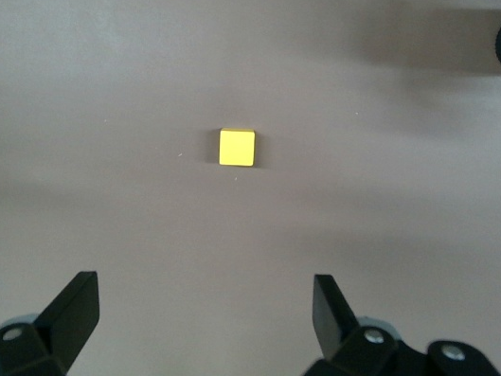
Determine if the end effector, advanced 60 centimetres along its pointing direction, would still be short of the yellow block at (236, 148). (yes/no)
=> no
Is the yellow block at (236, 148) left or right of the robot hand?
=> right
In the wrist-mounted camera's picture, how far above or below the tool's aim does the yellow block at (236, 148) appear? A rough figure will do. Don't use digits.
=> up: two centimetres
